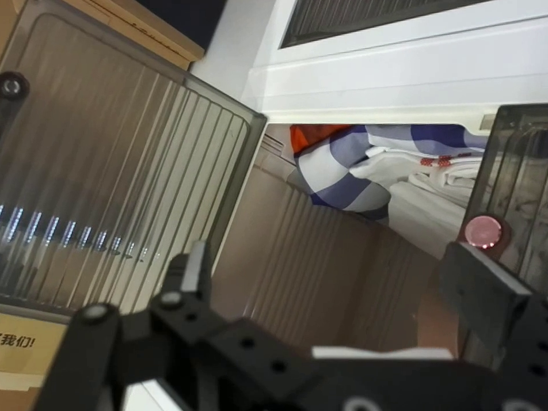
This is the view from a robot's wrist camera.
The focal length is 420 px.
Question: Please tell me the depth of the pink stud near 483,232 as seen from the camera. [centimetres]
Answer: 19.5 cm

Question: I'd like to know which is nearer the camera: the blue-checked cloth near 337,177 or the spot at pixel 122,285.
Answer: The spot at pixel 122,285

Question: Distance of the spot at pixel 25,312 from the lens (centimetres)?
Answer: 28.0 cm

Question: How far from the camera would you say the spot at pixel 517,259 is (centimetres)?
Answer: 18.8 cm

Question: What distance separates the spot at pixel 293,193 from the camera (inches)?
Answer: 17.5 in

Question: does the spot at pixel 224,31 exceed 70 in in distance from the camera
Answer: No

